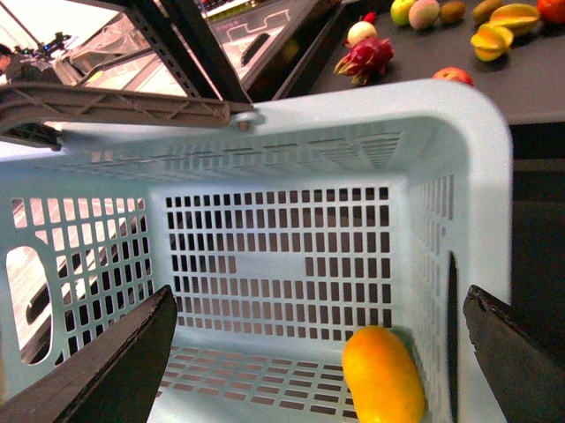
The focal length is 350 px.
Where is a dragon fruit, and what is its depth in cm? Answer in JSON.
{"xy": [366, 57], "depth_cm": 92.9}
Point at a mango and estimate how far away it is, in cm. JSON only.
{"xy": [381, 374], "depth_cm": 29.5}
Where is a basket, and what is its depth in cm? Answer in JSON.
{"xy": [266, 265], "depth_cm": 42.0}
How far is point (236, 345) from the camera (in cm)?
43.8
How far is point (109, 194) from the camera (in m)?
0.385
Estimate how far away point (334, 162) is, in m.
0.303
